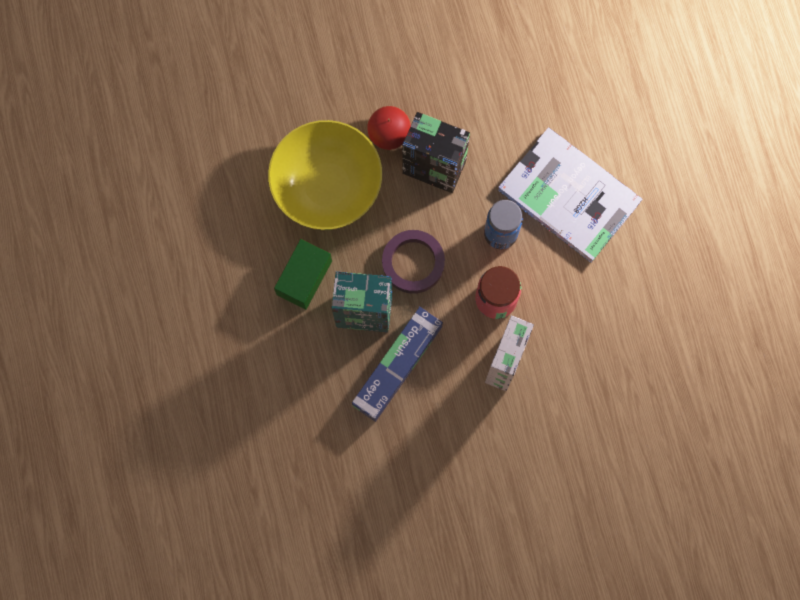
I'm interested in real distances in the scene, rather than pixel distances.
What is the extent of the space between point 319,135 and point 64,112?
1.526 ft

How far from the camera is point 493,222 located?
2.370 metres

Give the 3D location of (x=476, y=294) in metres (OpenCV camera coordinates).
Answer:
(0.131, -0.009, 2.419)

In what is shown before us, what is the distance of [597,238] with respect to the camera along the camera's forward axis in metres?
2.463

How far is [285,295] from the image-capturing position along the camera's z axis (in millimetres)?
2420

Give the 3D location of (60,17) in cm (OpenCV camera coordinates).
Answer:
(-61.9, -51.5, 257.7)

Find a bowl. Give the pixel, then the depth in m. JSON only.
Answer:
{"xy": [325, 174], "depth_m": 2.508}

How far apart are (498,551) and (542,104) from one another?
797 mm

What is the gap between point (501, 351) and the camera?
2.271m

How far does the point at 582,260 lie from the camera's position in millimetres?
2477

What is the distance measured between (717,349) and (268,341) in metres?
0.777

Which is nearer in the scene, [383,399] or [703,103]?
[383,399]

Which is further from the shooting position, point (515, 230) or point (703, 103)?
point (703, 103)

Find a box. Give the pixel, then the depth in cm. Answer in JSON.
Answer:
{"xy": [509, 353], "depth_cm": 227.0}

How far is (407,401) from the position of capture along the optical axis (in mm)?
2425

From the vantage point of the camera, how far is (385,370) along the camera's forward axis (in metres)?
2.395

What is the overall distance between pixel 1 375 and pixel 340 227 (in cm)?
63.8

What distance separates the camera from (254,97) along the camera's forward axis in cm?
254.3
